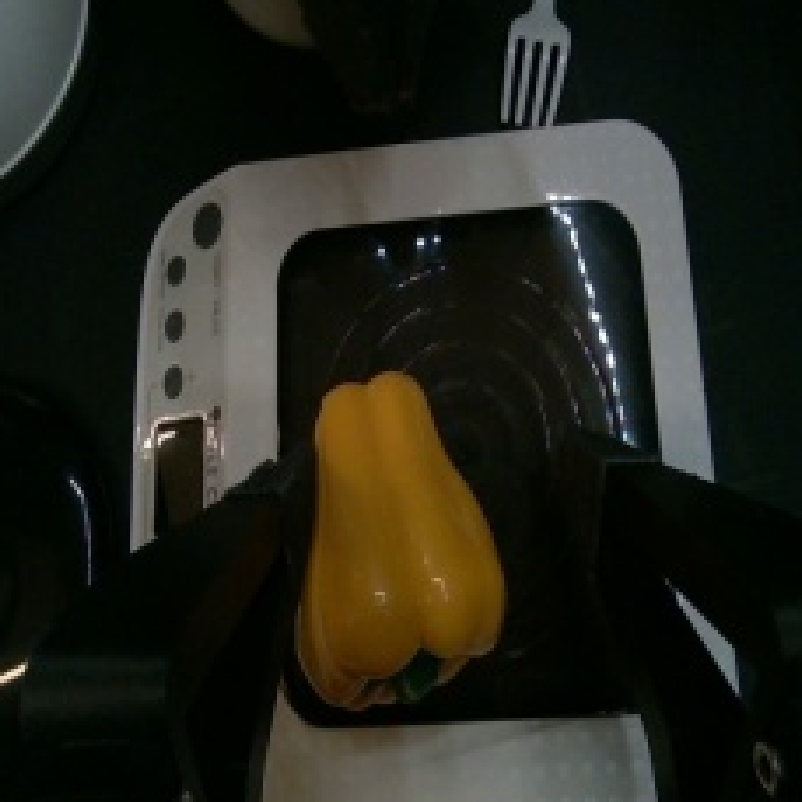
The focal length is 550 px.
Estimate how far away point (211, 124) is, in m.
0.227
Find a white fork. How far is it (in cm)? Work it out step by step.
Pixel: (537, 29)
Endpoints: (509, 32), (568, 40)
Size in pixels = sqrt((568 - 509)**2 + (40 - 32)**2) = 60 px
Real size ~ 2.3 cm
Depth = focal length * real size / size in pixels = 550 * 2.3 / 60 = 21.1 cm
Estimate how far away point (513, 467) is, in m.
0.166
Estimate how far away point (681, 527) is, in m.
0.091
